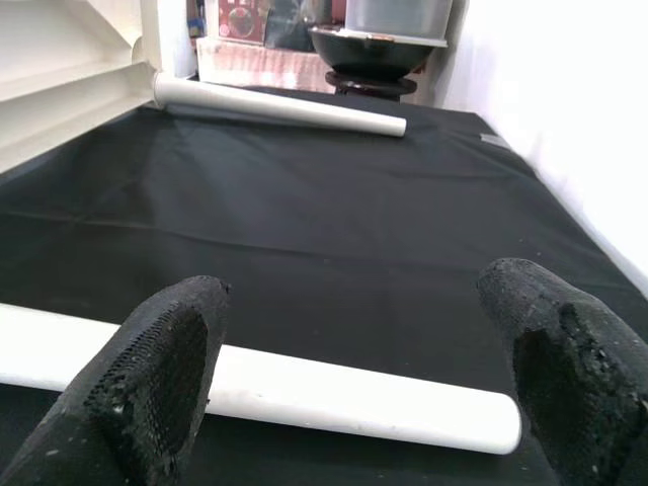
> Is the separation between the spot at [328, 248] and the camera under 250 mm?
No
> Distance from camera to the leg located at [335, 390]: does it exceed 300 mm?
No
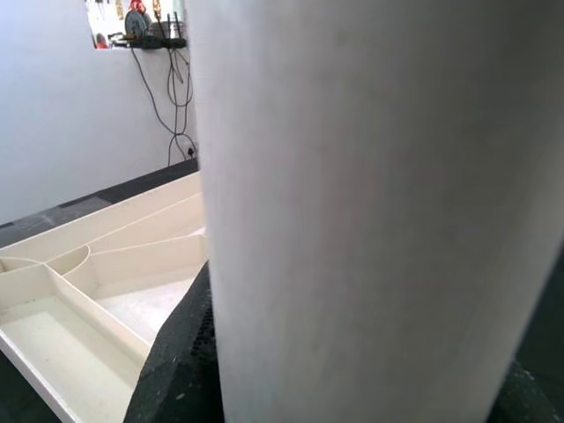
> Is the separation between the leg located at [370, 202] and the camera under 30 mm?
No
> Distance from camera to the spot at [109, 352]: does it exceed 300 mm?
No
